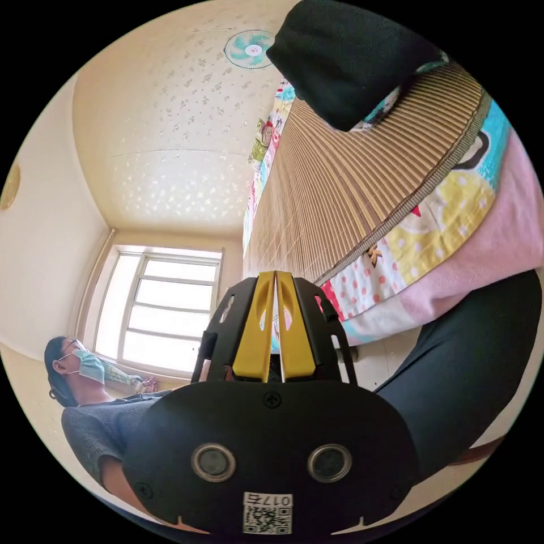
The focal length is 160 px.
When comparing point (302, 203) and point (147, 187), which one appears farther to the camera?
point (147, 187)

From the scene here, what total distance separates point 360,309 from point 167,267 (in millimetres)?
2813

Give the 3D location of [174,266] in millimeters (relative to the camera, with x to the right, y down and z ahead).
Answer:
(-1611, -194, 2346)

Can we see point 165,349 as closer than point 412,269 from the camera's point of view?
No

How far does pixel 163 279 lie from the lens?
2191 millimetres

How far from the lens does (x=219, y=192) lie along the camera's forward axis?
5.720ft

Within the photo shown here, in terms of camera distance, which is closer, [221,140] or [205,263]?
[221,140]

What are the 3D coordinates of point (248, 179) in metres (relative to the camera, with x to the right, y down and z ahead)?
(-0.271, -1.123, 1.616)

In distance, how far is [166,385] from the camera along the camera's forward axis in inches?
57.01

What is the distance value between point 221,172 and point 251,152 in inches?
18.46

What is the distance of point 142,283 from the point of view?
206.6cm

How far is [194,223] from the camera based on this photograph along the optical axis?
217.4 cm

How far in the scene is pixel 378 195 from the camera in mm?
157

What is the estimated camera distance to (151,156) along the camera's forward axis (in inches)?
44.59

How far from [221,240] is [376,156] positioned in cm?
252.9

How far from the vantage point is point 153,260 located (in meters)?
2.275

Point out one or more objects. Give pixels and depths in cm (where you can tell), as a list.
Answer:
- mask [83,369]
- black garment [352,62]
- bamboo mat [340,187]: 23.2 cm
- dark-clothed leg [471,368]

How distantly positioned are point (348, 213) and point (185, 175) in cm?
199.7
